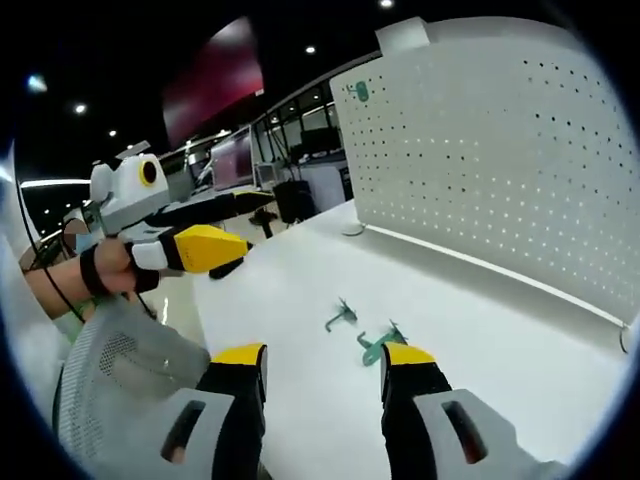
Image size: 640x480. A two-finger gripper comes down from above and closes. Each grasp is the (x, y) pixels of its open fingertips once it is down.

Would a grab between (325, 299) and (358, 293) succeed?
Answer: No

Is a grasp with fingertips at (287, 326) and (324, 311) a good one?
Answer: No

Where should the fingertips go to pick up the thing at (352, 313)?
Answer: [[326, 316], [362, 310]]

